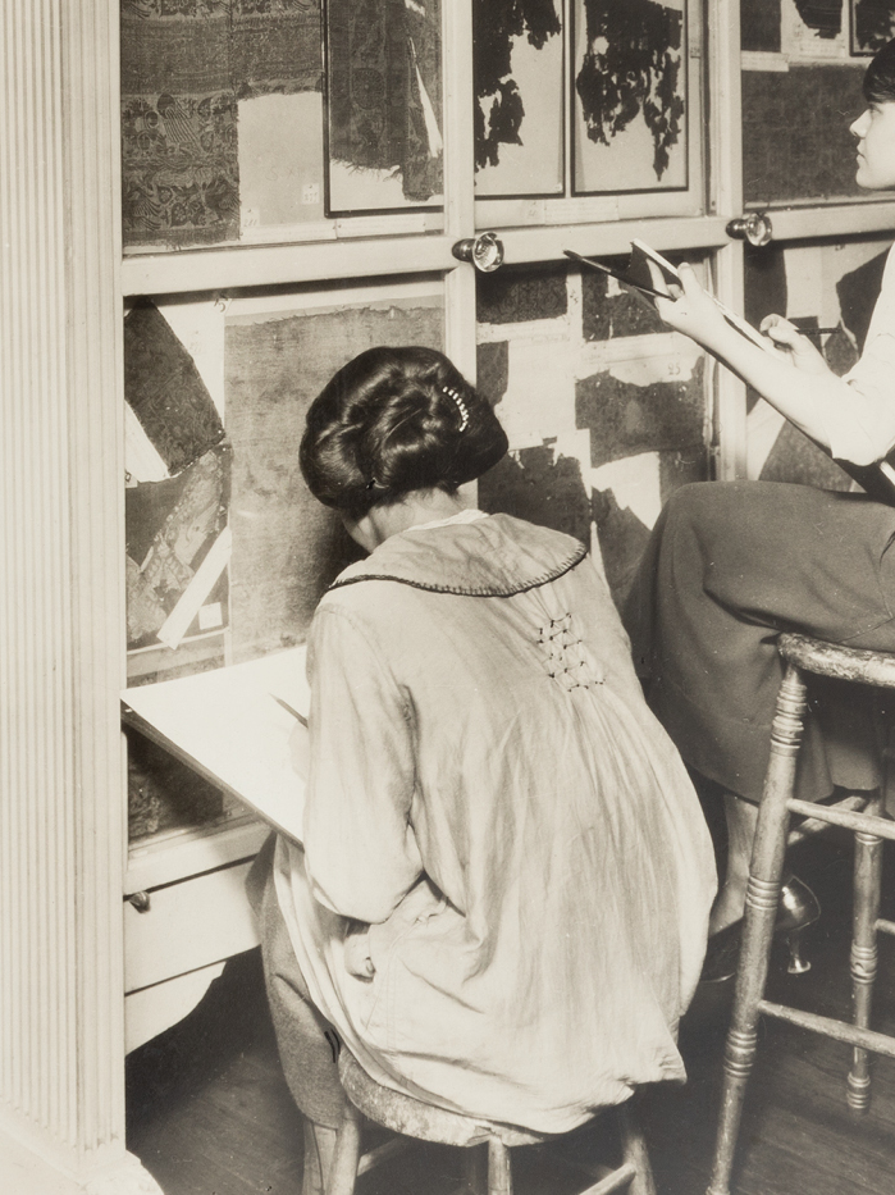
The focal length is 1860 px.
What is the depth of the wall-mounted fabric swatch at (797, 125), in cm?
266.8
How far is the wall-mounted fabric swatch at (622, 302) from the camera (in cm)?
259.8
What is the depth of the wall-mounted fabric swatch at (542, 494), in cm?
257.4
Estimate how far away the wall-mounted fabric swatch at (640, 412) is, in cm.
264.8
